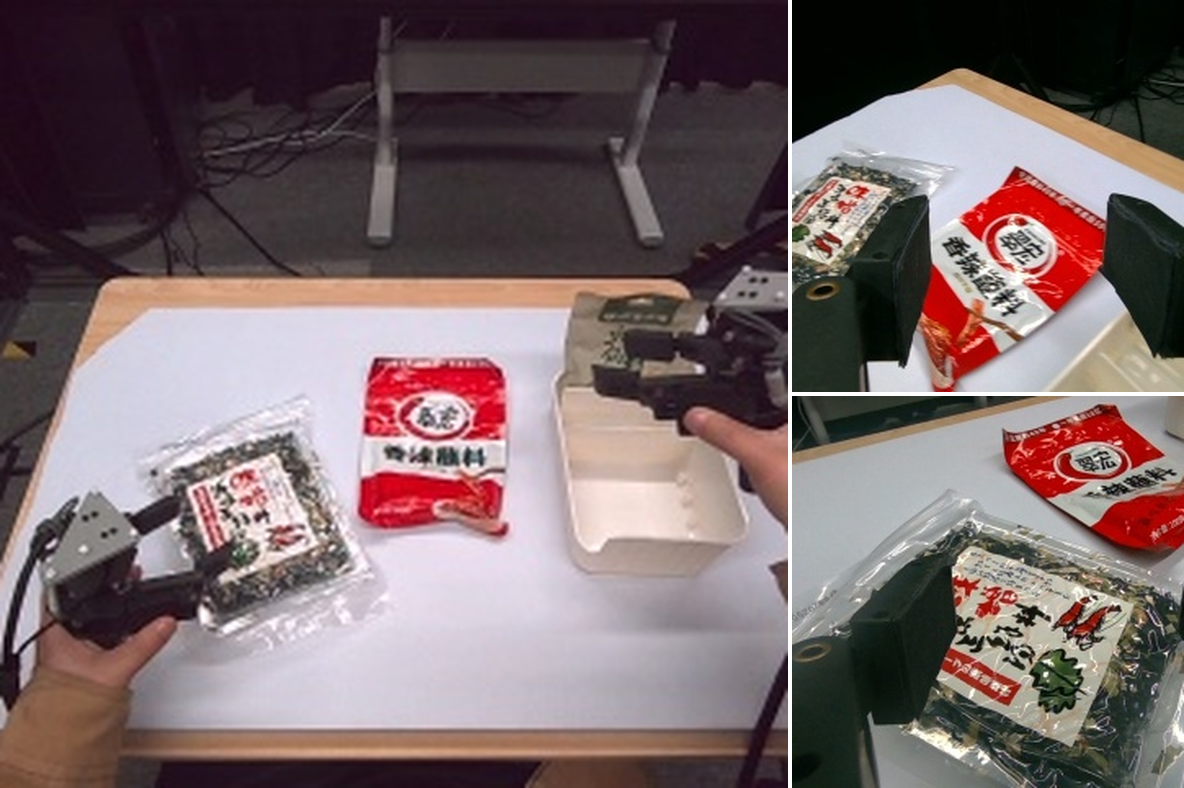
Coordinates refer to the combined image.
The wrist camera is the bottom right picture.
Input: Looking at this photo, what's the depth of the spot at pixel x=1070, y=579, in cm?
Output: 22.8
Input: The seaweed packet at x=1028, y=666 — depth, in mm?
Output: 182
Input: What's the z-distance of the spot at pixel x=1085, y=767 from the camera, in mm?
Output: 145
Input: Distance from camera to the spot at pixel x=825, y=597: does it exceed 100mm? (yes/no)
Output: yes
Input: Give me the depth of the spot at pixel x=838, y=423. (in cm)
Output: 161.1
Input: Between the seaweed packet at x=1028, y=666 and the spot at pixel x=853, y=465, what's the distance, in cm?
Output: 30.2
